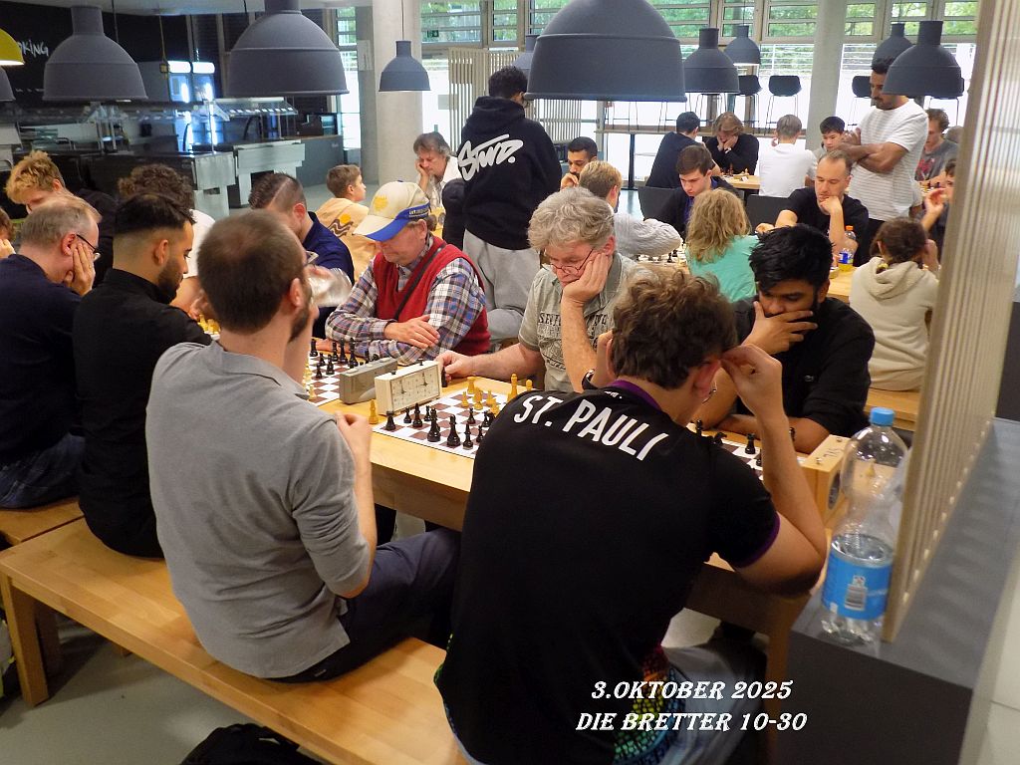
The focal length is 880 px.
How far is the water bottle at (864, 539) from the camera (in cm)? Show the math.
Endpoints: (884, 407), (847, 642)
True size ≈ 33.5 cm
Apparent size = sqrt((884 - 847)^2 + (642 - 407)^2) = 238 px
Distance = focal length * true size / apparent size = 880 * 33.5 / 238 = 123.9 cm
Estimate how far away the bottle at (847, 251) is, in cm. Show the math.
Endpoints: (850, 226), (842, 267)
True size ≈ 21.9 cm
Apparent size = sqrt((850 - 842)^2 + (267 - 226)^2) = 42 px
Distance = focal length * true size / apparent size = 880 * 21.9 / 42 = 458.9 cm
